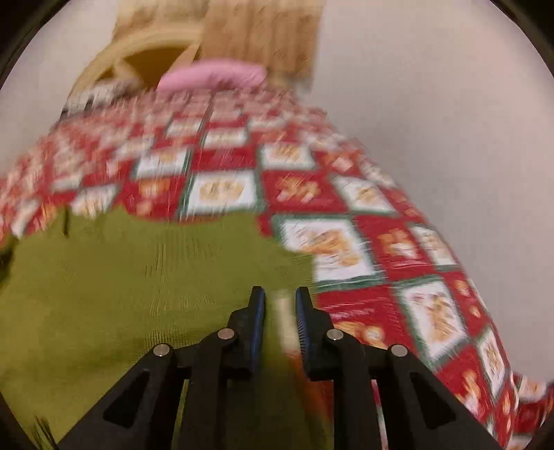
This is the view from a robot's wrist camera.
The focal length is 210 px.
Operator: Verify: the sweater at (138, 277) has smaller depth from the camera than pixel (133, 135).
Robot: Yep
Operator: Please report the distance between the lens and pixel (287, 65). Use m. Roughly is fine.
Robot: Approximately 1.04 metres
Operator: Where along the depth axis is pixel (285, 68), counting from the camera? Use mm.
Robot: Approximately 1052 millimetres
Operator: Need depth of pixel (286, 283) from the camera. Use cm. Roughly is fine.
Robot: Approximately 15 centimetres
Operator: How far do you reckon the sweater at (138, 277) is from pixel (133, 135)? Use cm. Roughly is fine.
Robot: Approximately 39 centimetres
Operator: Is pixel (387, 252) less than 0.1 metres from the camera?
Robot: Nope
